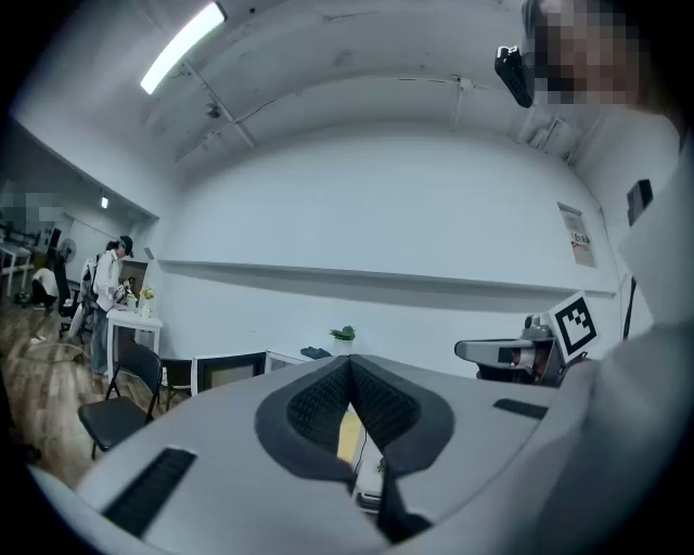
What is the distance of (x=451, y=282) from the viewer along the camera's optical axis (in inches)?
33.64

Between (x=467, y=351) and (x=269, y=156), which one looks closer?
(x=467, y=351)

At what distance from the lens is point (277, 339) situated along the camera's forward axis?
1.056m

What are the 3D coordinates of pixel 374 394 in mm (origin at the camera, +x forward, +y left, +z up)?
(81, -15, -66)

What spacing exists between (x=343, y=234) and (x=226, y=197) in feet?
4.912

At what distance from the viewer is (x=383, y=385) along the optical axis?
0.244 feet

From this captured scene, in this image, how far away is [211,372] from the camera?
464 millimetres

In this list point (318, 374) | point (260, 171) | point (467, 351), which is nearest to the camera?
point (318, 374)

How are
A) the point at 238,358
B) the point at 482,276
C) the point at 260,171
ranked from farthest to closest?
the point at 260,171 → the point at 482,276 → the point at 238,358

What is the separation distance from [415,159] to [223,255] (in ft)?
5.709

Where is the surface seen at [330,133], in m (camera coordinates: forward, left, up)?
(1.338, 0.179, 1.458)

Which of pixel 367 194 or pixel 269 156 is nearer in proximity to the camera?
pixel 367 194

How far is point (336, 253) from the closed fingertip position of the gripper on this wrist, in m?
0.883

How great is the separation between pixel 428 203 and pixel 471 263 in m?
0.461

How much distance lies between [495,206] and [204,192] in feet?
10.205

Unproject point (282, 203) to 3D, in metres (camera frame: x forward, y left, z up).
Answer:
(1.193, 0.523, 0.596)

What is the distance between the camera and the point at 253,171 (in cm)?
144.1

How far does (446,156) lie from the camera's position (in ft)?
3.288

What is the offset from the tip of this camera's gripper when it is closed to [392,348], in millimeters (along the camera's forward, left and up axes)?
(778, -247, -358)

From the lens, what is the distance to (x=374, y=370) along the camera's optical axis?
0.087 meters

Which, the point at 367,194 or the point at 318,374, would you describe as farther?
the point at 367,194

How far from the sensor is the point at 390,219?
0.958m

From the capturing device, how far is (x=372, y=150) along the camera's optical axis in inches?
45.46

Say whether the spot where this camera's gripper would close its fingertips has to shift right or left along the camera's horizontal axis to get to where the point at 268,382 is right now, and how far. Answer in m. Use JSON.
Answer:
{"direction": "left", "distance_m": 0.048}

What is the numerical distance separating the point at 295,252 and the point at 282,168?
96.3 centimetres

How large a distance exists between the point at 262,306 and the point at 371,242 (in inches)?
35.77

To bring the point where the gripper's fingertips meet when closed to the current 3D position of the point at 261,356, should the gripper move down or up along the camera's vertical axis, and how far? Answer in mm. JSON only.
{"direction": "down", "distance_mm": 331}
